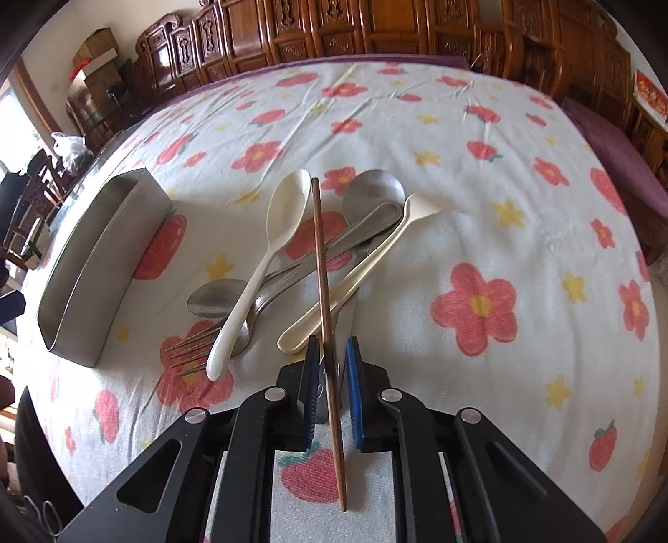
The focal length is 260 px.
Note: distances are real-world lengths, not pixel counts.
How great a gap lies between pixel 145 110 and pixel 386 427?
213.1 centimetres

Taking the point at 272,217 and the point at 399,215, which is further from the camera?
the point at 272,217

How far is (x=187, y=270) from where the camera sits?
0.181 metres

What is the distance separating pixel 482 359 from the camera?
0.117m

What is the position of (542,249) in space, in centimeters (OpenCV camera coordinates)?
(14.9, -2.3, 13.7)

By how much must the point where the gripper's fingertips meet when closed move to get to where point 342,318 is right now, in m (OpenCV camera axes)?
(0.005, -0.017, 0.012)

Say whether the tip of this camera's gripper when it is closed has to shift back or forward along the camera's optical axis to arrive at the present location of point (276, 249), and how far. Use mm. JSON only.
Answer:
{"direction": "forward", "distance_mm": 41}

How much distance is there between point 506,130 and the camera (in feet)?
0.676

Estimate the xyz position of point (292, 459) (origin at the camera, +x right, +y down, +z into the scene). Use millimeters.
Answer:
(-21, 92, 110)

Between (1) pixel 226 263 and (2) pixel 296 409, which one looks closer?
(2) pixel 296 409

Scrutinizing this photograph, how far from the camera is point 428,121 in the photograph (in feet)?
0.736

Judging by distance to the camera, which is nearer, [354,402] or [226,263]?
[354,402]

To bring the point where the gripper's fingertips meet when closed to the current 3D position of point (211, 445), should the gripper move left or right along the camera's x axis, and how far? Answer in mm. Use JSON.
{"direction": "left", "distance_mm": 39}

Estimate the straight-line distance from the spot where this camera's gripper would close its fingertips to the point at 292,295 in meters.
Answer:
0.046

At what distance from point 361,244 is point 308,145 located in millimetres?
137

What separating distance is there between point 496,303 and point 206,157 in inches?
13.13

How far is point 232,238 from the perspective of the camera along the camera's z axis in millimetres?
187

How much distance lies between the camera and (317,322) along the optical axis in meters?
0.142

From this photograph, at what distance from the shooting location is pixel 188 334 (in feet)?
0.506

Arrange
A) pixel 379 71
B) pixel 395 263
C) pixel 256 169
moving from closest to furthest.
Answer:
1. pixel 395 263
2. pixel 256 169
3. pixel 379 71

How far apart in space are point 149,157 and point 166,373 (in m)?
0.406

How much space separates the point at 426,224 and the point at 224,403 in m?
0.170

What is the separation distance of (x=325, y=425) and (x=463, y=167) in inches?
8.48

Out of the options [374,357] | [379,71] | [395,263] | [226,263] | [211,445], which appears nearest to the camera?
[211,445]

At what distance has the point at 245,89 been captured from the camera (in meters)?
0.390

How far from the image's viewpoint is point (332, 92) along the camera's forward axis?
0.294 m

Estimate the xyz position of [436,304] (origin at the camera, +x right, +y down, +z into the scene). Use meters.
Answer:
(0.058, 0.013, 0.136)
